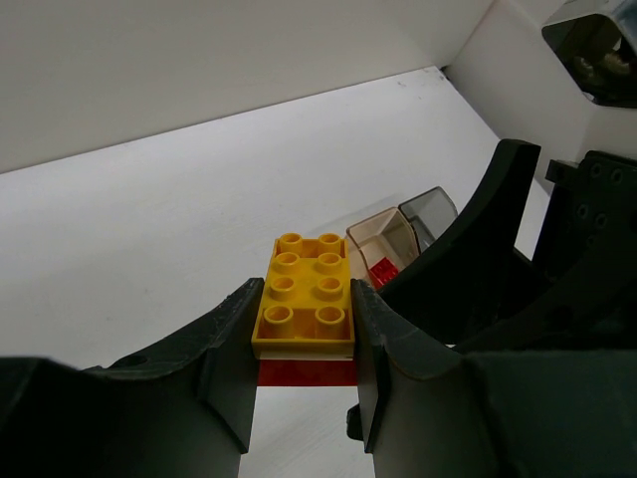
The 3D distance between pixel (x=248, y=260) and the yellow brick at (x=304, y=289) comes to 335 mm.
The depth of pixel (x=152, y=120) is 483 mm.
The yellow brick at (x=304, y=289) sits 137 mm from the camera.
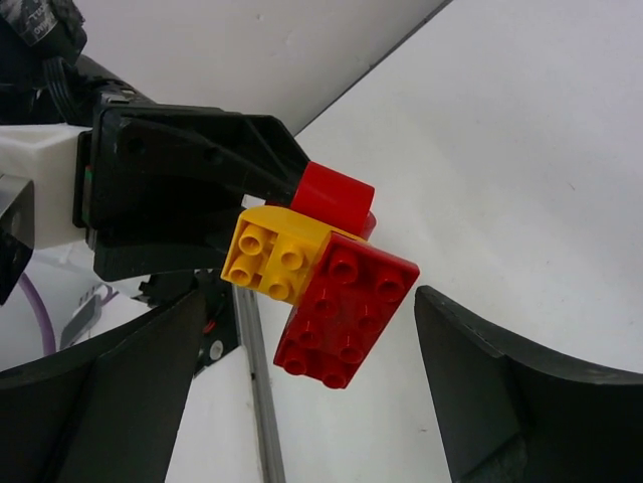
The 3D distance between the yellow brick at (x=269, y=257) and pixel (x=354, y=121) comes to 545 mm.
The depth of the red studded brick at (x=347, y=312) is 139 mm.
Pixel (x=292, y=244) sits 138 mm from the camera.
